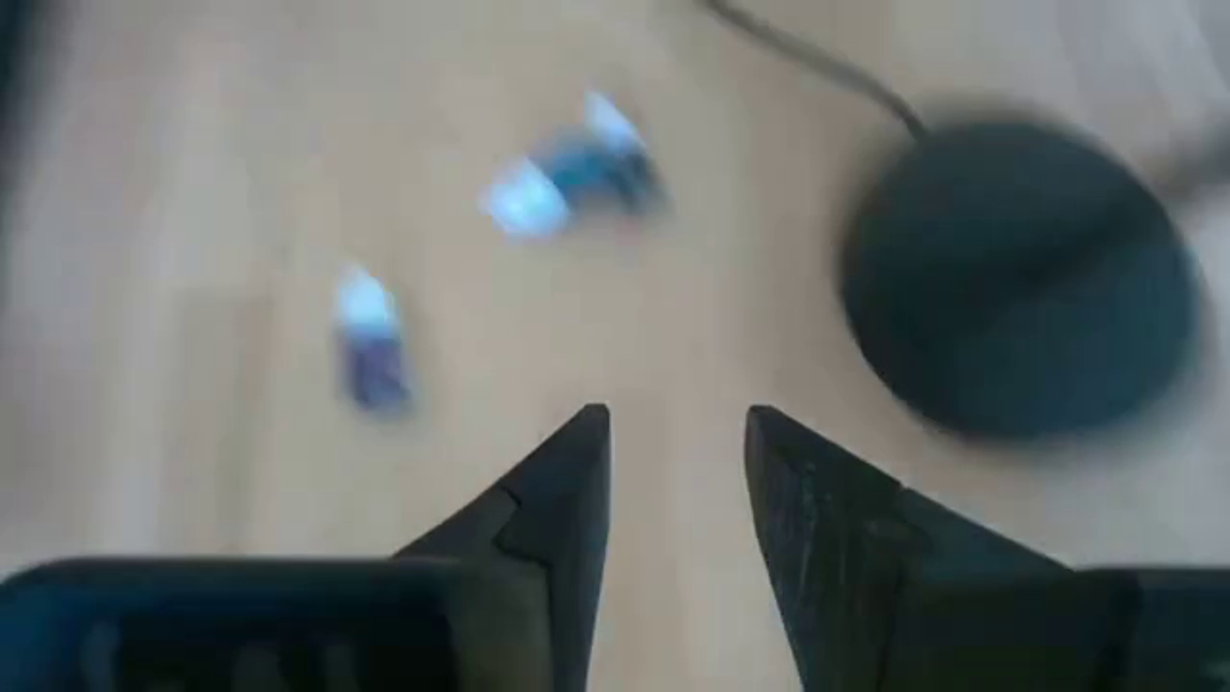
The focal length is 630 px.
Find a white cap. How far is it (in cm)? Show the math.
Location: (527, 204)
Endpoints: (503, 178), (553, 233)
Span in pixels = sqrt((553 - 503)^2 + (233 - 178)^2) = 74 px
True span ≈ 2.8 cm
Depth = focal length * true span / span in pixels = 630 * 2.8 / 74 = 23.8 cm
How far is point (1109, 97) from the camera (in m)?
0.32
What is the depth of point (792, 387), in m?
0.24
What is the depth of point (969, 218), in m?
0.25
